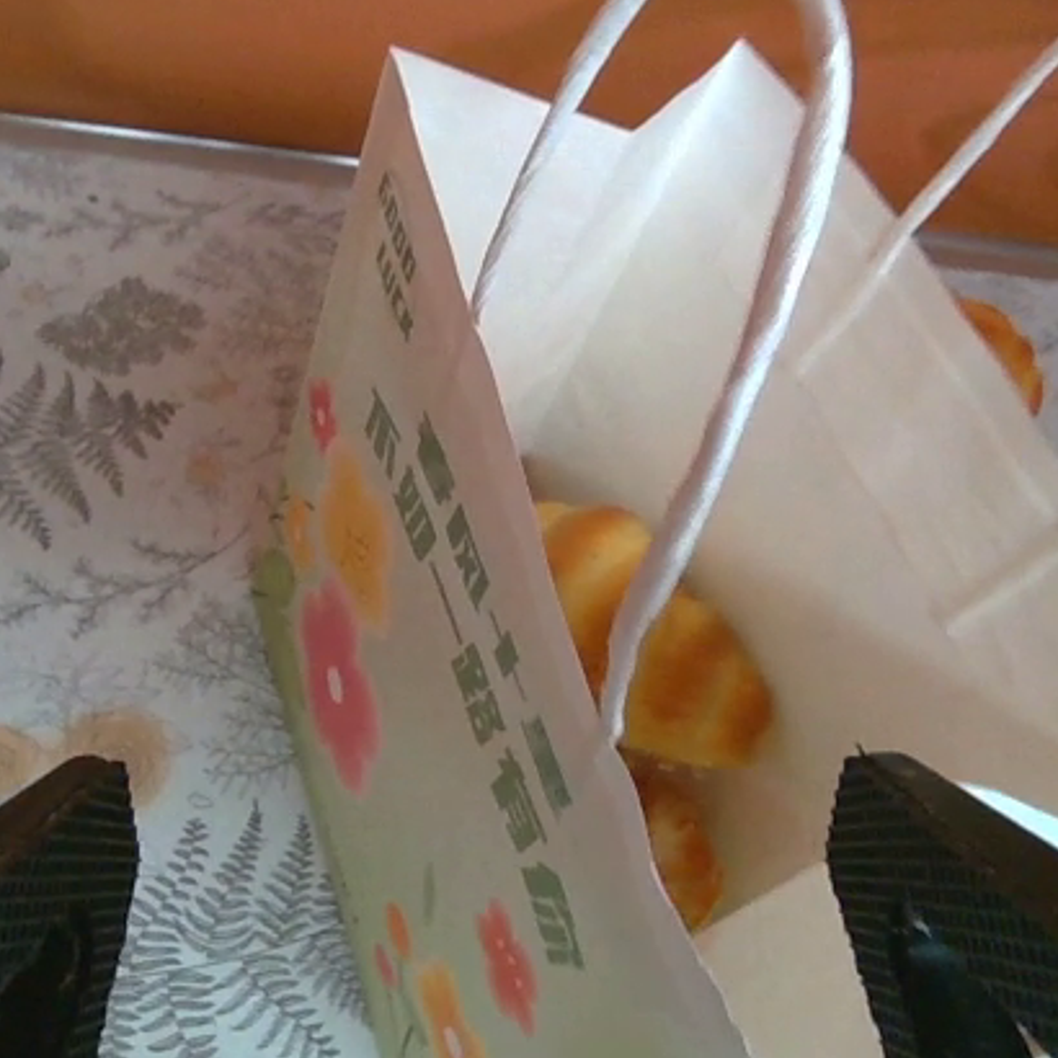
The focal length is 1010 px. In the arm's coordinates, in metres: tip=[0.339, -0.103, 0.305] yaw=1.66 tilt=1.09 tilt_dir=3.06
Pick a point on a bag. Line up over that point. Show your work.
Bag: pixel (491, 692)
Spot straight below the gripper: (223, 1045)
Gap right in the picture ≈ 0.032 m
Gap up in the picture ≈ 0.051 m
Picture right, in the arm's axes = (cos(yaw), sin(yaw)) = (cos(1.66), sin(1.66)) = (-0.089, 0.996)
Picture up, in the arm's axes = (-sin(yaw), cos(yaw)) = (-0.996, -0.089)
Move = gap right * picture right + gap up * picture up = 0.032 * (-0.089, 0.996) + 0.051 * (-0.996, -0.089) = (-0.054, 0.027) m
Target = tip + move = (0.339, -0.103) + (-0.054, 0.027) = (0.285, -0.076) m
Distance to move = sqrt((-0.054)^2 + 0.027^2) = 0.060 m
Lined up to begin with (within 0.02 m)? 0.060 >= 0.02, so no
